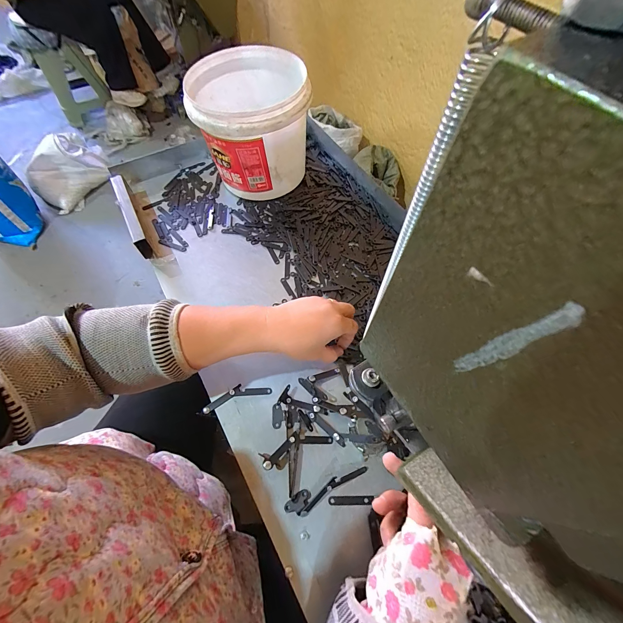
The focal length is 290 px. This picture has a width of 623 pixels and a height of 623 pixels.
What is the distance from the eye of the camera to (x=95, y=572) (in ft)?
0.57

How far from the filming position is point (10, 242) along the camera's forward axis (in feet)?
4.70

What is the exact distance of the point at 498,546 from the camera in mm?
126

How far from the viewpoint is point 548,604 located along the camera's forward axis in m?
0.10

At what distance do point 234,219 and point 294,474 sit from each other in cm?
41.1

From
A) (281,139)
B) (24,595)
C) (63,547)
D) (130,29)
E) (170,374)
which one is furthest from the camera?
(130,29)

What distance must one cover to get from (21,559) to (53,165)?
2012 millimetres

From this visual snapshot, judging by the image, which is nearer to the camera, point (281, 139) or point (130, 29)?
point (281, 139)

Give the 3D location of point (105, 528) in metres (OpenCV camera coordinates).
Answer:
(-0.144, 0.151, 0.198)

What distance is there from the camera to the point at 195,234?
493 millimetres

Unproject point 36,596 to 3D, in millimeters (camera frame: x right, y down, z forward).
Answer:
(-144, 150, 148)

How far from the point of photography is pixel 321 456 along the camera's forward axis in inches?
13.11

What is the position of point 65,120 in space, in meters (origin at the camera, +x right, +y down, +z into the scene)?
(-1.652, -1.280, 1.938)

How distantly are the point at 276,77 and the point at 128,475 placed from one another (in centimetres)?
60.4

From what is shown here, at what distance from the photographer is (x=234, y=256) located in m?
0.47

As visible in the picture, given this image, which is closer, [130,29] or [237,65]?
[237,65]

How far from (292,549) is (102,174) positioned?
2.04m

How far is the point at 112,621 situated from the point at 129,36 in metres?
2.53

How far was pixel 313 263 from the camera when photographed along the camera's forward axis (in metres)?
0.46

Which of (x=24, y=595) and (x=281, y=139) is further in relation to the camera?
(x=281, y=139)

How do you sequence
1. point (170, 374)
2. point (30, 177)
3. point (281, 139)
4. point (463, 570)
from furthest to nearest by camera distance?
point (30, 177) → point (281, 139) → point (170, 374) → point (463, 570)

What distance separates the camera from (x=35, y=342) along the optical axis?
24.9 centimetres

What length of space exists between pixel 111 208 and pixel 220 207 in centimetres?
141.7
